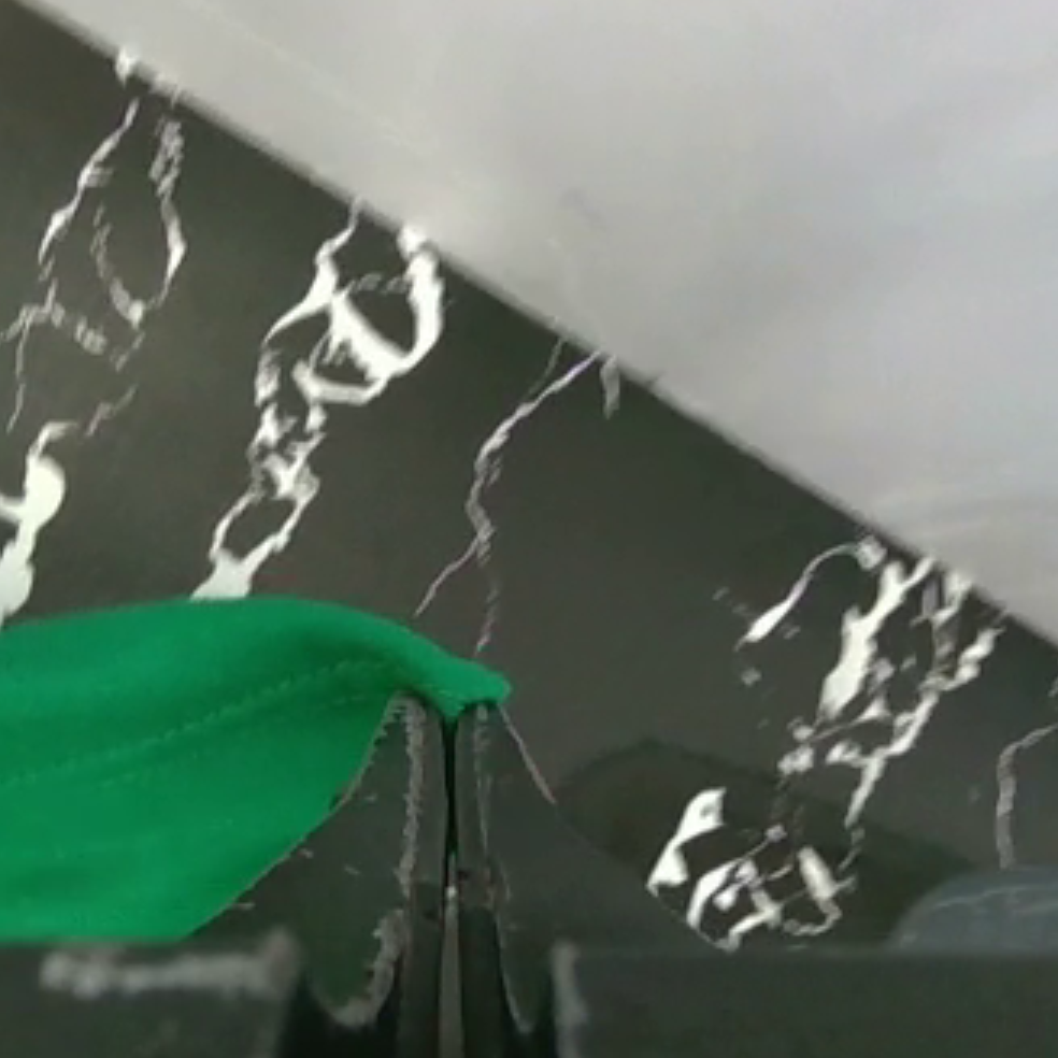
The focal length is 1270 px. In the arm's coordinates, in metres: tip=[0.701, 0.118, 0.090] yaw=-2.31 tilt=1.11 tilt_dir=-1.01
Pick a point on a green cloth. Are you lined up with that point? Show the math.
Green cloth: at (98, 775)
Going straight down, the gripper lands at: (256, 743)
Error right in the picture ≈ -0.029 m
Error up in the picture ≈ -0.006 m
Picture right, in the arm's axes = (cos(yaw), sin(yaw)) = (cos(-2.31), sin(-2.31)) = (-0.674, -0.739)
Picture up, in the arm's axes = (-sin(yaw), cos(yaw)) = (0.739, -0.674)
Move = error right × picture right + error up × picture up = -0.029 × (-0.674, -0.739) + (-0.006) × (0.739, -0.674) = (0.015, 0.025) m
Target = tip + move = (0.701, 0.118) + (0.015, 0.025) = (0.716, 0.143) m
Distance to move = √(0.015² + 0.025²) = 0.029 m
Lined up (within 0.02 m)? 0.029 ≥ 0.02, so no
